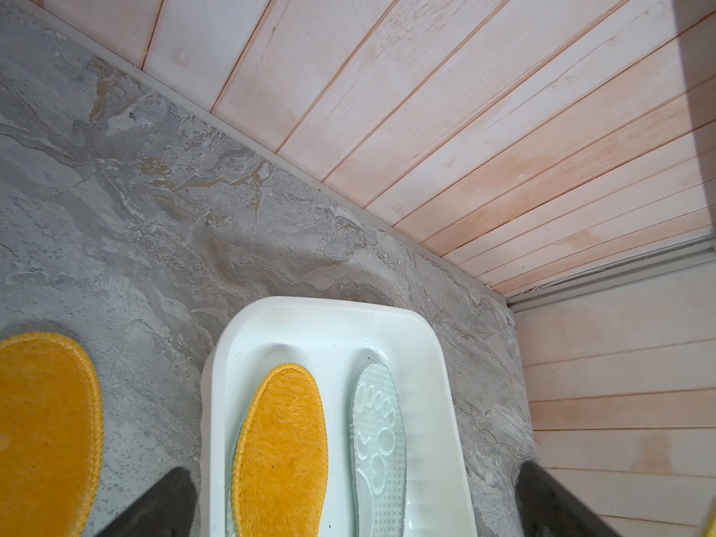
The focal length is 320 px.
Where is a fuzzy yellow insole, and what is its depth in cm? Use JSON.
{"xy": [282, 452], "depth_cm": 24.8}
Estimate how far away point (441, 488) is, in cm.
32.5
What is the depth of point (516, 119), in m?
0.356
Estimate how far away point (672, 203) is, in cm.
47.3
